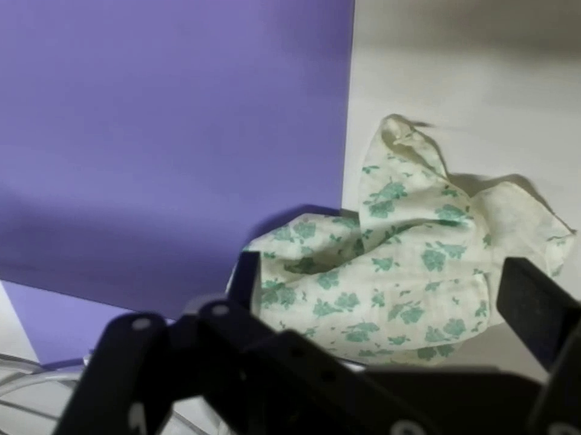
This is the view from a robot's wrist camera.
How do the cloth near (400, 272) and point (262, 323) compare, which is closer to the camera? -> In this photo, of the cloth near (400, 272) and point (262, 323), the one closer to the camera is point (262, 323).
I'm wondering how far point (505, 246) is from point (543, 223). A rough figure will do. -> Point (543, 223) and point (505, 246) sit about 3cm from each other.
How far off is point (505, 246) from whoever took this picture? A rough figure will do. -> Seen from the camera, point (505, 246) lies at a depth of 28cm.
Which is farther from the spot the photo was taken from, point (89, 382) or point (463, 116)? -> Of the pair point (89, 382) and point (463, 116), the one farther out is point (463, 116).
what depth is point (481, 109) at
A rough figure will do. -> Point (481, 109) sits 24cm from the camera.
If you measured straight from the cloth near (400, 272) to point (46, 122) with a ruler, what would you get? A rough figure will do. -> The cloth near (400, 272) and point (46, 122) are 23cm apart.
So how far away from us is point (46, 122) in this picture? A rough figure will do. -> The camera's distance to point (46, 122) comes out to 27cm.
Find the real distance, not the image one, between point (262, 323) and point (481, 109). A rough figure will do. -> A straight line from point (262, 323) to point (481, 109) would be 19cm long.
